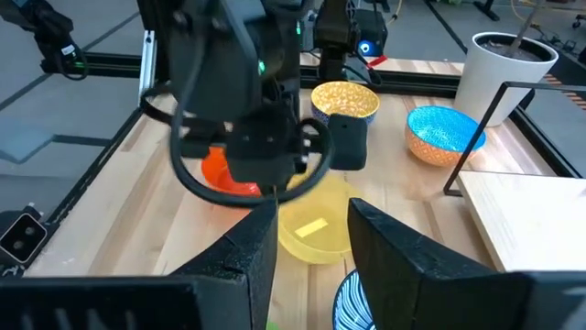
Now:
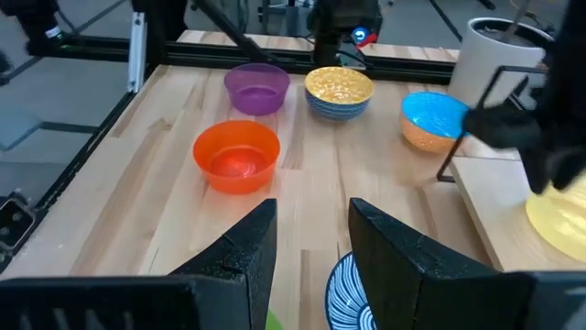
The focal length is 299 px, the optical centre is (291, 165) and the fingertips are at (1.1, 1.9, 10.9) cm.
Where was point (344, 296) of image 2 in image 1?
[351, 313]
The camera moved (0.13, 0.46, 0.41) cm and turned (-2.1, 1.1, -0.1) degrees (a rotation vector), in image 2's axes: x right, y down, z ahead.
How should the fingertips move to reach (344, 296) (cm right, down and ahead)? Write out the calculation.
Match in image 1: (351, 313)
Lens distortion: small
Corrected for the turn = (351, 313) rotated by (2.1, -1.1, 0.1) degrees = (344, 299)
Shift in y = 299 - 296 = 3 px, too small to triangulate
Depth by eye ≈ 30.1 cm
Right of the camera = (x - centre x) × depth / focal length = (344 - 291) × 30.1 / 299 = 5.3 cm
Down from the camera = (y - centre y) × depth / focal length = (296 - 165) × 30.1 / 299 = 13.2 cm
From the fingertips = (right, down, depth) - fingertips = (5.3, 13.2, 30.1) - (1.1, 1.9, 10.9) = (4.2, 11.3, 19.2) cm
Would closing now pinch that exact spot? no
